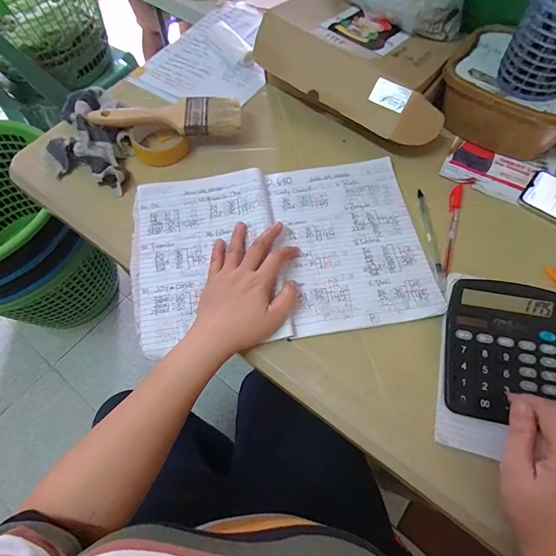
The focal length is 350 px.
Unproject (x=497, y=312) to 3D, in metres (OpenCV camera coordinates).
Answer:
(0.243, 0.038, 0.388)

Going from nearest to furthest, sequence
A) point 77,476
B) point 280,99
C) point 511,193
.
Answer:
1. point 77,476
2. point 511,193
3. point 280,99

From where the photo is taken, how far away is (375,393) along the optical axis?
1.278 ft

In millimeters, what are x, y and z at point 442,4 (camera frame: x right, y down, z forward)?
(226, -376, 484)

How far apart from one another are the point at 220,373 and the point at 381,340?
74.1 centimetres

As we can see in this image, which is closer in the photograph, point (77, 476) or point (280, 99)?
point (77, 476)

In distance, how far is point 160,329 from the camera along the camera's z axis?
41.5 centimetres

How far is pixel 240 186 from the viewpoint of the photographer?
495 mm

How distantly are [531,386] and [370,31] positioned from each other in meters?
0.53

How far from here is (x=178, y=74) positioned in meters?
0.63

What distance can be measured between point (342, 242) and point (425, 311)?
0.441ft

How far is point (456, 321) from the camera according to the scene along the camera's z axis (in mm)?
388

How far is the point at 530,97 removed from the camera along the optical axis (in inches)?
17.87

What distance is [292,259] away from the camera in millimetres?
454

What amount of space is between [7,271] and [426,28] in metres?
0.91

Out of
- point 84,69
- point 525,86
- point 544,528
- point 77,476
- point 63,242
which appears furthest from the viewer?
point 84,69

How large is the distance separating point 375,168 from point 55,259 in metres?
0.75

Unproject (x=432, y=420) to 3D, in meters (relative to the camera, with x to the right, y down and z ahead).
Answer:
(0.164, 0.150, 0.372)

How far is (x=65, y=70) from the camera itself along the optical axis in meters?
1.00

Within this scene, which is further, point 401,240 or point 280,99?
point 280,99

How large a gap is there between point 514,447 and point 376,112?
0.43m

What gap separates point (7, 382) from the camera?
41.04 inches

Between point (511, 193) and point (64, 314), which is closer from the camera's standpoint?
point (511, 193)
